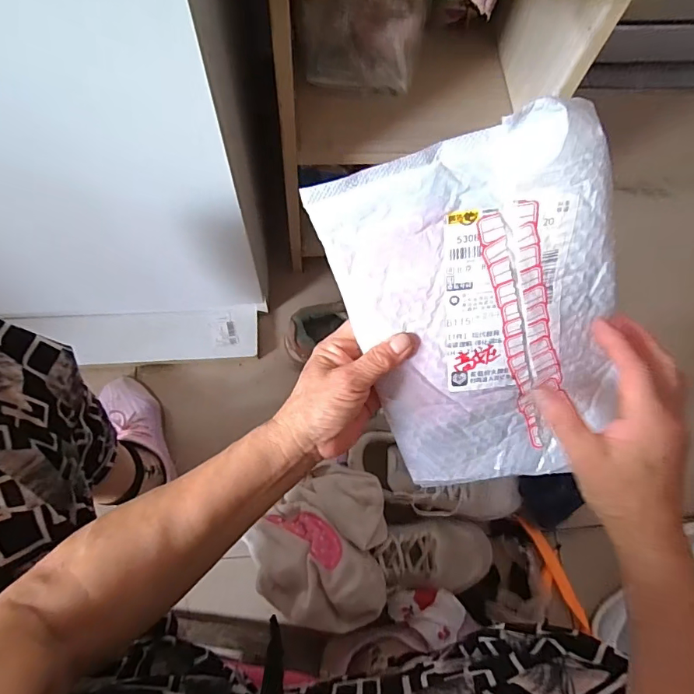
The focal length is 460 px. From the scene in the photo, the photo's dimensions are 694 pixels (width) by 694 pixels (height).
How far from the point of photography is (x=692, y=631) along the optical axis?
24.0cm

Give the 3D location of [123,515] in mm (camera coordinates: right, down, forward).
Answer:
(-137, 103, 279)

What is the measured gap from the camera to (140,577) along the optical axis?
0.859 ft

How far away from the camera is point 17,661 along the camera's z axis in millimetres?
213

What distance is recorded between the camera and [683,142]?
104.4 cm

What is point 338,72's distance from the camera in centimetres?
55.1

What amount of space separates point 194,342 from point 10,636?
494 millimetres

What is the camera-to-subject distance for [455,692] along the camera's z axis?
32.6 cm

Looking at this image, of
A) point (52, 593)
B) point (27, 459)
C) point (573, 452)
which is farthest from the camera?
point (27, 459)

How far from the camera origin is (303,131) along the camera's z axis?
52.2 cm

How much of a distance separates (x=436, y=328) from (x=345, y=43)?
386 mm

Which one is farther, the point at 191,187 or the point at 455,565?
the point at 191,187

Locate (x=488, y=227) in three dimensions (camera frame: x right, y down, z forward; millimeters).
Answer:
(88, -75, 284)

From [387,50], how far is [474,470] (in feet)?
1.543

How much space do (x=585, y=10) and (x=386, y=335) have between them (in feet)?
1.215

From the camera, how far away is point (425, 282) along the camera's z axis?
0.297 meters

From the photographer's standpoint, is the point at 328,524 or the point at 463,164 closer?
the point at 463,164

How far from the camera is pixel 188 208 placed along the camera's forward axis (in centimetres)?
71.8

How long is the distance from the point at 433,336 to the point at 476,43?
19.56 inches

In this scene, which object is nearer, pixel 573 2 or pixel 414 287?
pixel 414 287

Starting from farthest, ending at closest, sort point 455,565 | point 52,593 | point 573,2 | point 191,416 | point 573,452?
point 191,416 > point 455,565 > point 573,2 > point 573,452 > point 52,593

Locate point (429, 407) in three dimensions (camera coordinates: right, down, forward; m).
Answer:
(0.062, 0.045, 0.343)

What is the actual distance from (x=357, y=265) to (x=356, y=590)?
37.6cm
